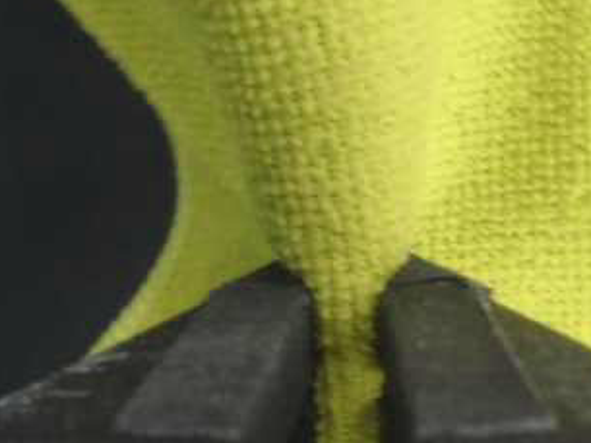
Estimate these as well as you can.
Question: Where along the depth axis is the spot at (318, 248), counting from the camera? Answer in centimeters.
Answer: 14.3

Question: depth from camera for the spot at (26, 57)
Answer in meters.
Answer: 0.308

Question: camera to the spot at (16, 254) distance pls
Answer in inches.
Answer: 12.6

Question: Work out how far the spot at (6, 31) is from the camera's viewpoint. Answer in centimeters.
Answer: 30.7

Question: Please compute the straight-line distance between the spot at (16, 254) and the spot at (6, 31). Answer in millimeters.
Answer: 56

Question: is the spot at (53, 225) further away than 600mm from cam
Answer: Nope.

